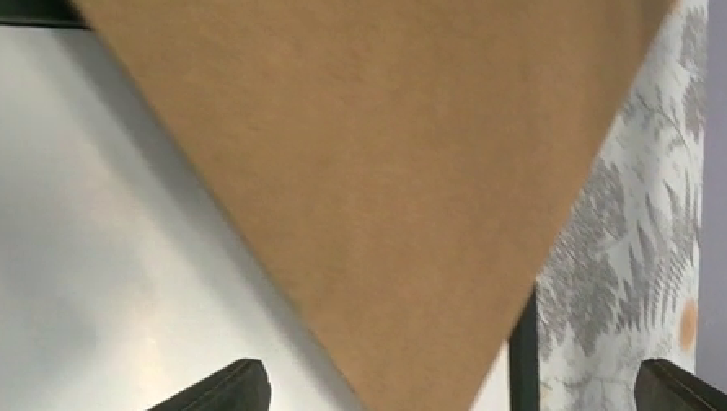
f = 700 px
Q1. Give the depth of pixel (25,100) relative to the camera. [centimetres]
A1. 15.7

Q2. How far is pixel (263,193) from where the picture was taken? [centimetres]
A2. 18.0

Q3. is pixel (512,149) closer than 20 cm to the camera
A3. No

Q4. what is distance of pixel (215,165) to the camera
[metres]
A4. 0.170

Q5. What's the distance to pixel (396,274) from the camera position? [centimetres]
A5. 21.9

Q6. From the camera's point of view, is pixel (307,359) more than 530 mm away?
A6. No

